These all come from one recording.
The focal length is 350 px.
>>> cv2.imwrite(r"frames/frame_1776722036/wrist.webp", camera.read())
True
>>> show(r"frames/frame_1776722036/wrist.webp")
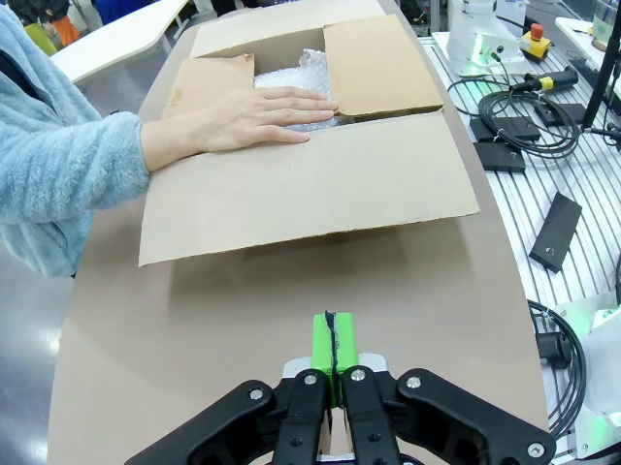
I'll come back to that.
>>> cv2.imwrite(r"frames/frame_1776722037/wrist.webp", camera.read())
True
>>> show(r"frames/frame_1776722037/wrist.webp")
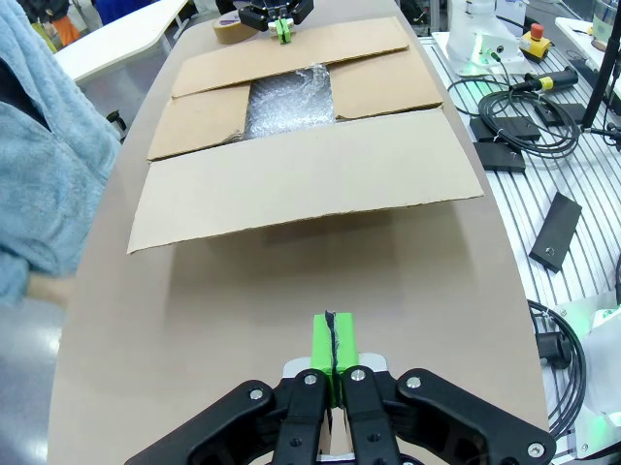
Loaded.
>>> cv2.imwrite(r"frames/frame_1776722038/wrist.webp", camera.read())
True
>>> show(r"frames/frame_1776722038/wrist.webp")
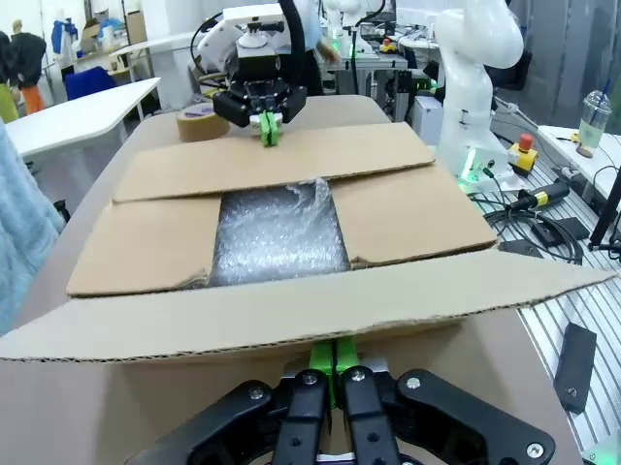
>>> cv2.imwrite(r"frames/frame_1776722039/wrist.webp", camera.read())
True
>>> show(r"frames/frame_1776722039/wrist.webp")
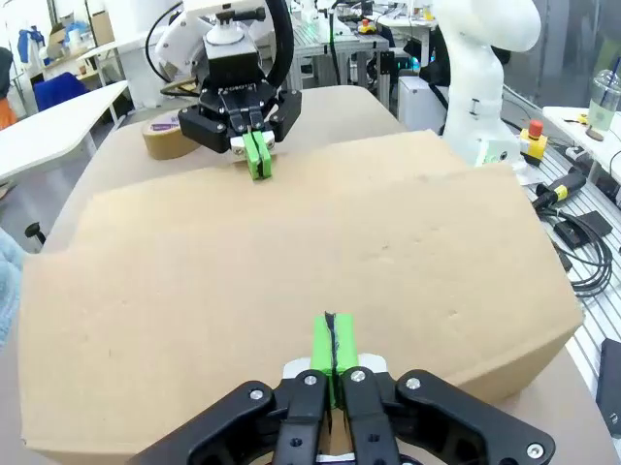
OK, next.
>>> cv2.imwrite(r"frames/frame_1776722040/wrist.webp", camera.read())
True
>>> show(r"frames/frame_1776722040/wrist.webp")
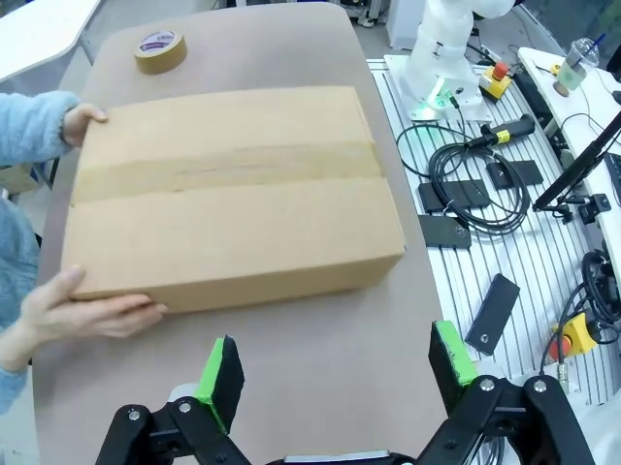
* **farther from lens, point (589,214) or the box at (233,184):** point (589,214)
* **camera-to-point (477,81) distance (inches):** 29
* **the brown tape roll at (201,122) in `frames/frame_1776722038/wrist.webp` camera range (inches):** 26
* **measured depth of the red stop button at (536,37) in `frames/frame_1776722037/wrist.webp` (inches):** 28
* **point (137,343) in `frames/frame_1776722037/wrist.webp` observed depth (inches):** 15
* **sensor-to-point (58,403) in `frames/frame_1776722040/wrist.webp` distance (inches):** 14
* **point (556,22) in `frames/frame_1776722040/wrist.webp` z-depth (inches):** 86
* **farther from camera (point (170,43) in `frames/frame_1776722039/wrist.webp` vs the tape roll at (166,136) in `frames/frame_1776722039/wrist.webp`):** tape roll at (166,136) in `frames/frame_1776722039/wrist.webp`
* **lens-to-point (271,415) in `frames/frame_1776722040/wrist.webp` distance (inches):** 15
